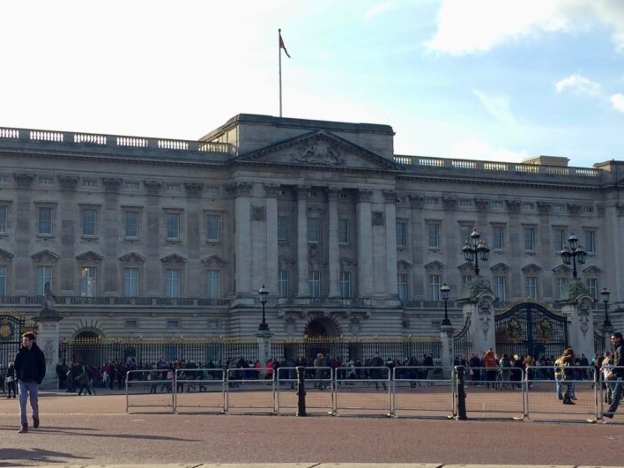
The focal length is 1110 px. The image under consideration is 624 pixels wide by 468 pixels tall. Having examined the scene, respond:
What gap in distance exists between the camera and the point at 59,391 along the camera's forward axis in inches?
1701

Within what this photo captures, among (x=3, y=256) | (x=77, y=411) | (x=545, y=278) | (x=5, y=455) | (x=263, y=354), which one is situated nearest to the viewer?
(x=5, y=455)

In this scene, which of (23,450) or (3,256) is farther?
(3,256)

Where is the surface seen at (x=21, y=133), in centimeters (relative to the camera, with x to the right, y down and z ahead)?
(-1751, -606, 6624)

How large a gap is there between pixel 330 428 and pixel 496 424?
3.68 metres

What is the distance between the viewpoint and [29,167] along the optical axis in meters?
66.0

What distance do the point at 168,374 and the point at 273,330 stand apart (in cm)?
2123

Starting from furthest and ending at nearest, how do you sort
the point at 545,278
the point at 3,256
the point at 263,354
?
the point at 545,278 → the point at 3,256 → the point at 263,354

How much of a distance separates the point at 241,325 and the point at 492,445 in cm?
5046

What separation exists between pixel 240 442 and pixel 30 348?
5.01m

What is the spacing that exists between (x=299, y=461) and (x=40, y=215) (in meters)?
53.7

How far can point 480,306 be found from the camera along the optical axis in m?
44.6

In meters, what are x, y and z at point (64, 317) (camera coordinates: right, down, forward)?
(-14.67, 4.97, 65.26)

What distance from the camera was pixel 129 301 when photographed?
6743 centimetres

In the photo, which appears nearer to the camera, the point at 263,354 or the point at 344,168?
the point at 263,354

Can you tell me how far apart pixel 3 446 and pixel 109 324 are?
49260 mm

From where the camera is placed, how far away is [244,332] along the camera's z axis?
6778cm

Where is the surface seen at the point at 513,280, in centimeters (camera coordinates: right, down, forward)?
(1421, 330, 7860)

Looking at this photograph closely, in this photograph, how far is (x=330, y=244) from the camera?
72.2 m

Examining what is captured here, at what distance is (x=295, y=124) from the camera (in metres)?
71.6

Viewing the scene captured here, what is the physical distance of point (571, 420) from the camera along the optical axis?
23352 millimetres

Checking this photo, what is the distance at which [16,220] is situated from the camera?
65.6 m

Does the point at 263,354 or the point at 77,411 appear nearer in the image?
the point at 77,411
